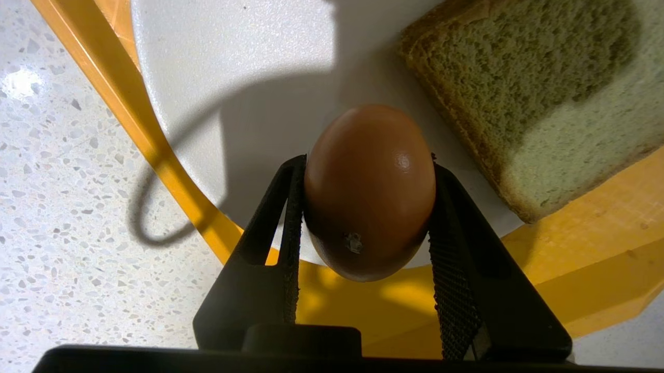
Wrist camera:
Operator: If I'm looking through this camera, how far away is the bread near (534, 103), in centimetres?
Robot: 12.5 centimetres.
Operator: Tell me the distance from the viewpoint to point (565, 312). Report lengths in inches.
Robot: 9.0 inches.
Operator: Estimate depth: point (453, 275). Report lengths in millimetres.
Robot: 87 millimetres.
